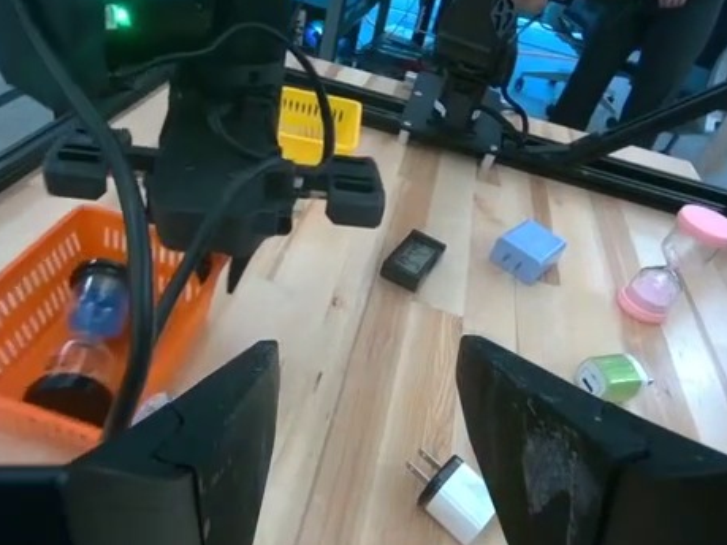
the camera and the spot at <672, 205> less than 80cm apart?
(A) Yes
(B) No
(A) Yes

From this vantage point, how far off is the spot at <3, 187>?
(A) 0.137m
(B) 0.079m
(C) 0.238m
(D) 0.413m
(D) 0.413m

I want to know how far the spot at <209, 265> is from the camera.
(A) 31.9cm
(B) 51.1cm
(A) 31.9cm

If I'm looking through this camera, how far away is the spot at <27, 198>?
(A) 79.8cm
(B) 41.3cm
(B) 41.3cm

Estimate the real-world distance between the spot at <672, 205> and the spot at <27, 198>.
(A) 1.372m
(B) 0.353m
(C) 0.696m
(C) 0.696m

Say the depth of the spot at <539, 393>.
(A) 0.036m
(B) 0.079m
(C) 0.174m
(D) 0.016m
(B) 0.079m

